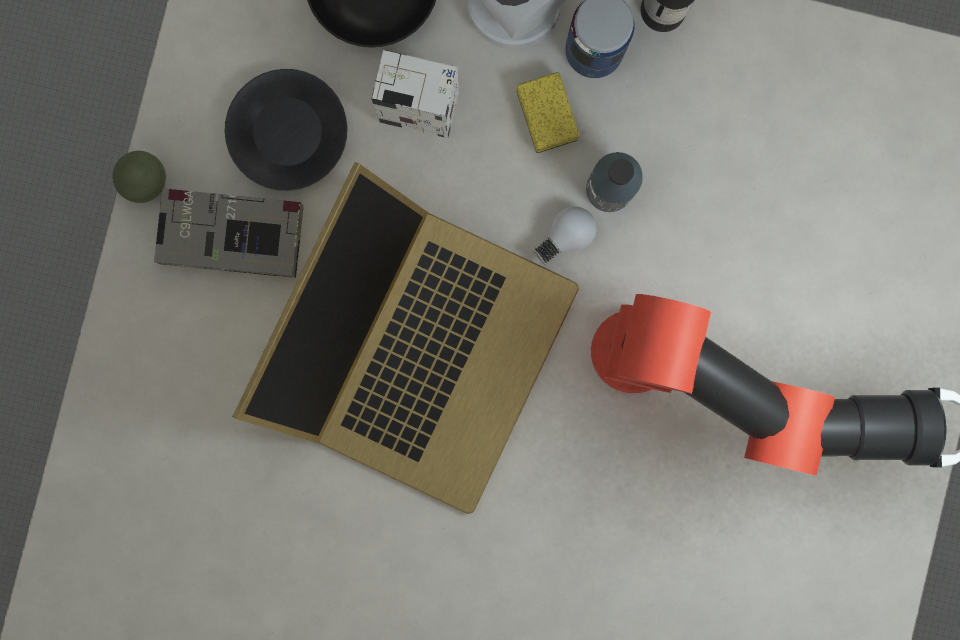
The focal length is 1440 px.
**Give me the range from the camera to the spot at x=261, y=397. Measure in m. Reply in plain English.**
The depth is 1.70 metres.

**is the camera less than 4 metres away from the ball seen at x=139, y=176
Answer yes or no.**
yes

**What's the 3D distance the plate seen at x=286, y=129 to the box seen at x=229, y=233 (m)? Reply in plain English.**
Somewhere around 0.16 metres.

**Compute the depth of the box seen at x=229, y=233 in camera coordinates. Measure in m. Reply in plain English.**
It's about 1.84 metres away.

